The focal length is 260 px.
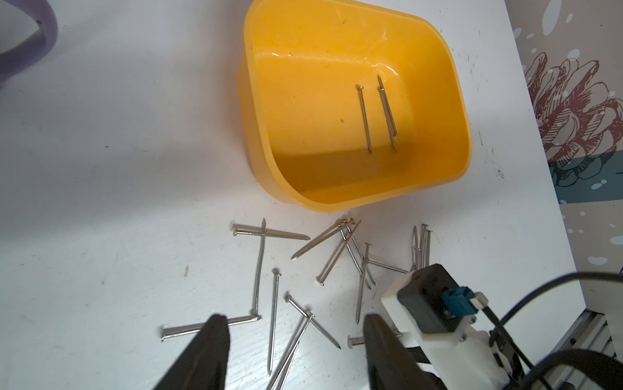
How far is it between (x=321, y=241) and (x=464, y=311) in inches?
4.80

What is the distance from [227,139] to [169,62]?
2.90 inches

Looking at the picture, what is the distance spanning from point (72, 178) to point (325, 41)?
239 millimetres

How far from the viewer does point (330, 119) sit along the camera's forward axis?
273mm

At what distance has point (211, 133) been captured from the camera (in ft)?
0.698

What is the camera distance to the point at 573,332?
0.508 meters

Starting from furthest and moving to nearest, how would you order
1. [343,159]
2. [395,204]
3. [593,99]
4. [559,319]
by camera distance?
[593,99], [559,319], [395,204], [343,159]

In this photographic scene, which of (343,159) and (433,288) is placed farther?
(343,159)

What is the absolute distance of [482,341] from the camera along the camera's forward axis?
0.210 metres

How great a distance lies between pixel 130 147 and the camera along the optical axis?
0.599ft

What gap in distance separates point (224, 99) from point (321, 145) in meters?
0.102

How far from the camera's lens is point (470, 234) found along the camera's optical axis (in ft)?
1.254

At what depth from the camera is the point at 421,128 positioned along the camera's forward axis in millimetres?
321

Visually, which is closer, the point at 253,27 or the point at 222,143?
the point at 253,27

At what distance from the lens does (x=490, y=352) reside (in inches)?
8.25

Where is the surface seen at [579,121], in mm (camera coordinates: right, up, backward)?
(540, 141, -543)

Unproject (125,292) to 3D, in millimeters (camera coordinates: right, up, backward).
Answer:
(-127, -62, -175)

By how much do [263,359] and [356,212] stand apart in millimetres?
153

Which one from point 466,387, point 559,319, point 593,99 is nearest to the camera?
point 466,387

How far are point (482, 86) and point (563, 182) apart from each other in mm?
319

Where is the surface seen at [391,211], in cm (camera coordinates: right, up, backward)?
(9.2, -1.7, -30.9)

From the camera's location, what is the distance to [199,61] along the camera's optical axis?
21.3 centimetres
